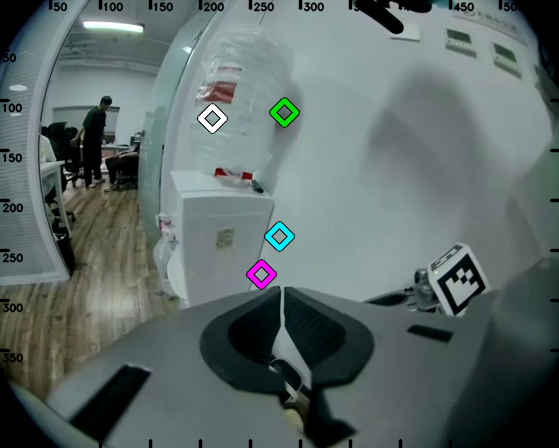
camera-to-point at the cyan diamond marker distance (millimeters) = 468
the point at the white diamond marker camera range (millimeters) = 264
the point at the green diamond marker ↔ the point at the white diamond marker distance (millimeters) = 254
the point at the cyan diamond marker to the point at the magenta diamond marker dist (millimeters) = 197
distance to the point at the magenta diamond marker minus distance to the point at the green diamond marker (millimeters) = 157
